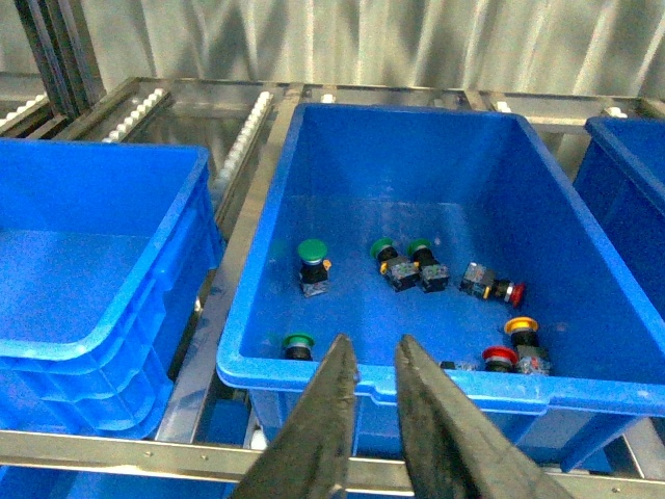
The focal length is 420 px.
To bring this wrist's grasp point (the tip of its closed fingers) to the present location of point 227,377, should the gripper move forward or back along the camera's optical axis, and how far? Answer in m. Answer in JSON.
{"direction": "forward", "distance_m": 0.198}

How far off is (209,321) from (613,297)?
41.6 centimetres

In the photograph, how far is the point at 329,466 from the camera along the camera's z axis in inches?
2.47

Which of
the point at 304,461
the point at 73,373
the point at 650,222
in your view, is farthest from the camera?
the point at 650,222

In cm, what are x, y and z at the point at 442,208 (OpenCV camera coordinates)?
(19.6, -8.5, 73.9)

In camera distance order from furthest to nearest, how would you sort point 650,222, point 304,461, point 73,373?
point 650,222 > point 73,373 > point 304,461

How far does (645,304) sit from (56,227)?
77.5cm

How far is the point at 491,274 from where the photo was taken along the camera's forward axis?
566 mm

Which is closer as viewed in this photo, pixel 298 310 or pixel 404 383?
pixel 404 383

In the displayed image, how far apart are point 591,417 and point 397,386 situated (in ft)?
1.10

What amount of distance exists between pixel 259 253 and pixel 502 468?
1.168 feet

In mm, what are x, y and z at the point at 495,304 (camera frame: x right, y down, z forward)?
(218, 64, 553)

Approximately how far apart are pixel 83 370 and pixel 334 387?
0.31 meters

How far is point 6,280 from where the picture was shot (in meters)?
0.58

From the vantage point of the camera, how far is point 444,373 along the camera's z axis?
0.279 feet

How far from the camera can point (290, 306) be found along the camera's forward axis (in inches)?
21.06

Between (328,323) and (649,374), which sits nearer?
(649,374)

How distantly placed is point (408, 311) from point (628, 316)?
25.0cm

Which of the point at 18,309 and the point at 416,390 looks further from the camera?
the point at 18,309

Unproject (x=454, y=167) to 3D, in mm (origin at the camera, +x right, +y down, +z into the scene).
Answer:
(208, -150, 705)

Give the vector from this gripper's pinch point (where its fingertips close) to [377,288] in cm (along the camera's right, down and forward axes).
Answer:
(5.4, 2.4, 47.8)

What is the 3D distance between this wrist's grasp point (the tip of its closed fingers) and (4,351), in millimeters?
324

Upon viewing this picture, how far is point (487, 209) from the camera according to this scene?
712 millimetres

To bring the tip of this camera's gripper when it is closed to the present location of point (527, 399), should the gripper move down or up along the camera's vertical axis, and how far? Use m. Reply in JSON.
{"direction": "down", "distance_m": 0.078}

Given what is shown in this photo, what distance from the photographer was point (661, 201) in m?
0.49

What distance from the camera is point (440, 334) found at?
518 mm

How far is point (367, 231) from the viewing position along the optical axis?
68.5cm
